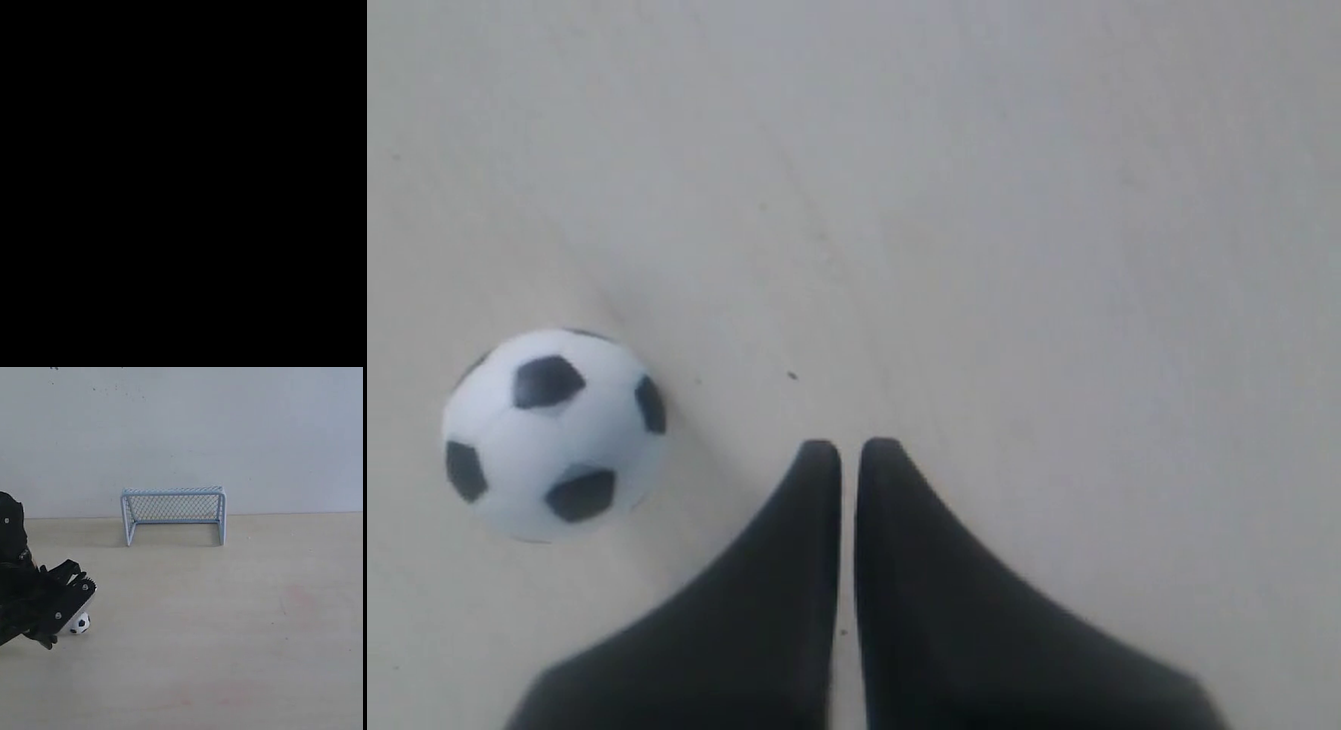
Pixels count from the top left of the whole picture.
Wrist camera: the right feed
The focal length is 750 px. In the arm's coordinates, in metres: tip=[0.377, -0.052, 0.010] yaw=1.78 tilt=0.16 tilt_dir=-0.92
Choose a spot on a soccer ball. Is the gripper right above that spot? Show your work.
Soccer ball: at (555, 434)
Going straight down, the gripper lands at: (881, 434)
Error right in the picture: about -0.046 m
Error up in the picture: about 0.017 m
Picture right, in the arm's axes = (cos(yaw), sin(yaw)) = (cos(1.78), sin(1.78)) = (-0.208, 0.978)
Picture up, in the arm's axes = (-sin(yaw), cos(yaw)) = (-0.978, -0.208)
Move = error right * picture right + error up * picture up = -0.046 * (-0.208, 0.978) + 0.017 * (-0.978, -0.208) = (-0.007, -0.049) m
Target = tip + move = (0.377, -0.052) + (-0.007, -0.049) = (0.370, -0.101) m
Distance to move = sqrt((-0.007)^2 + (-0.049)^2) = 0.049 m
Lined up (within 0.02 m)? 0.049 >= 0.02, so no
